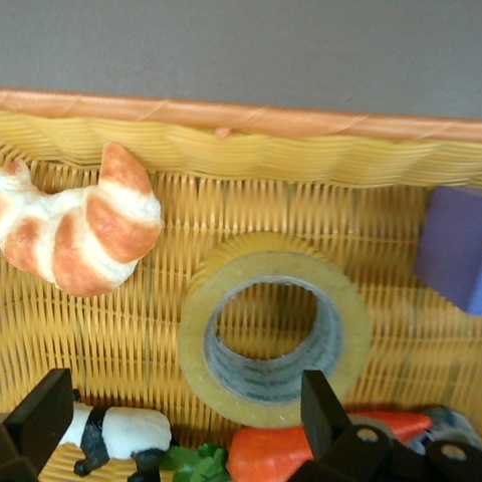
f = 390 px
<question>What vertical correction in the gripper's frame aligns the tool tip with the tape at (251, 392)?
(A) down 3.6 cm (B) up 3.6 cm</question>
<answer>(A)</answer>
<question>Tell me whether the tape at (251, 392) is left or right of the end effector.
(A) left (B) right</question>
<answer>(B)</answer>
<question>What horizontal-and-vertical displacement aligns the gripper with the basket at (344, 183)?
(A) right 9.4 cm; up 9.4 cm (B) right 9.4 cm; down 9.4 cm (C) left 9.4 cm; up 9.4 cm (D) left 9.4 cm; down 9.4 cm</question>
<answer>(A)</answer>
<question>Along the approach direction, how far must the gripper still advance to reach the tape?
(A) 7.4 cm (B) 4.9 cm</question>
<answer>(A)</answer>
